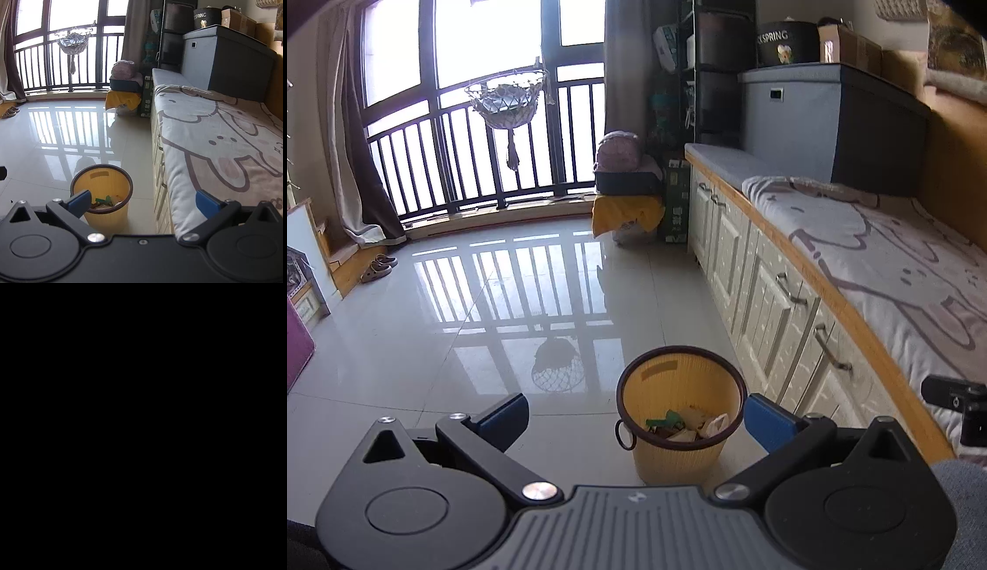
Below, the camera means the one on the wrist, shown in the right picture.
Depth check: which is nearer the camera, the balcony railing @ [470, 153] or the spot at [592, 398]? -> The spot at [592, 398] is closer.
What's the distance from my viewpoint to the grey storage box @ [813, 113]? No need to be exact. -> Maybe 66 cm.
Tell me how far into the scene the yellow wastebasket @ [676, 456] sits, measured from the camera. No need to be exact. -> The depth is 54 cm.
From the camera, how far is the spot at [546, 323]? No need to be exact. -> 120 cm from the camera.
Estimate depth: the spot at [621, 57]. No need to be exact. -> Roughly 142 cm from the viewpoint.
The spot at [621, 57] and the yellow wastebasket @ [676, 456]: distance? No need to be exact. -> Around 194 cm.
